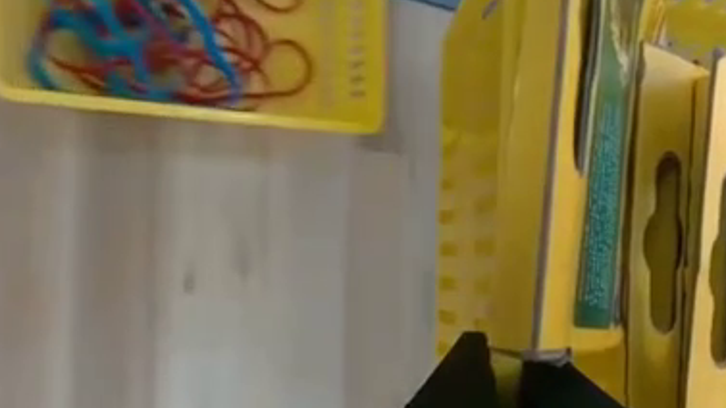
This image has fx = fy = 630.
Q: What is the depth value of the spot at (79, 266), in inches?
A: 11.4 inches
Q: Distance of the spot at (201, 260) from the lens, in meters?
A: 0.312 meters
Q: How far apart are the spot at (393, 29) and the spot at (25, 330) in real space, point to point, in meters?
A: 0.240 meters
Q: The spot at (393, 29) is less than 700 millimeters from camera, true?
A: Yep
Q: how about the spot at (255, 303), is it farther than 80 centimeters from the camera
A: Nope
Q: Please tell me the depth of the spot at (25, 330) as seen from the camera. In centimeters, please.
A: 27.9 centimeters
